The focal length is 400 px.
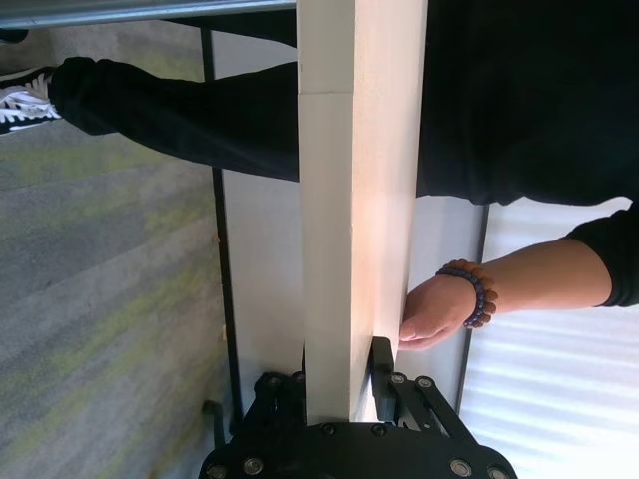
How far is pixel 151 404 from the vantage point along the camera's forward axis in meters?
1.26

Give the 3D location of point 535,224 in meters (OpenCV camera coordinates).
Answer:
(0.703, -0.057, 1.273)

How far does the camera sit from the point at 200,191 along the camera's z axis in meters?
1.43

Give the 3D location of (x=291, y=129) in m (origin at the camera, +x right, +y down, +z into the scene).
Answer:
(-0.046, -0.181, 0.636)

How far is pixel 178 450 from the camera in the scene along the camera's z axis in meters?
1.44

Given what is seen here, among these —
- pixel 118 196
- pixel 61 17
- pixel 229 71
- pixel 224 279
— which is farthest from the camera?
pixel 224 279

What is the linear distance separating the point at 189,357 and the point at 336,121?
1.51m

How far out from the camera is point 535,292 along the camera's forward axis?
447mm

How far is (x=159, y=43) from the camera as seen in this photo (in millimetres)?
1174

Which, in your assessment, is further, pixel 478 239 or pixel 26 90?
pixel 478 239

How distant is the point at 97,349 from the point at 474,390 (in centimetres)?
130.6

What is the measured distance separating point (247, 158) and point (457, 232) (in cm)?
89.7

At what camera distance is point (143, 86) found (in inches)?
27.47

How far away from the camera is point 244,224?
1536 millimetres

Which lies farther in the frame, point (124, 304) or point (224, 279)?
point (224, 279)

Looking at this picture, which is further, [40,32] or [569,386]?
[569,386]

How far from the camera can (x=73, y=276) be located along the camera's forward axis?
0.94m

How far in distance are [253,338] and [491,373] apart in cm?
96.8

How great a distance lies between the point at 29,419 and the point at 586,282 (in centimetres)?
109.0

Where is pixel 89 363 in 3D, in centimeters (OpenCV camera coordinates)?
(-59.3, 31.5, 100.6)

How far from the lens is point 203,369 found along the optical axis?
1555mm

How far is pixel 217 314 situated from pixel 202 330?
12.0 cm

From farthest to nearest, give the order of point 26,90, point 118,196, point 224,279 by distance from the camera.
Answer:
point 224,279 > point 118,196 > point 26,90
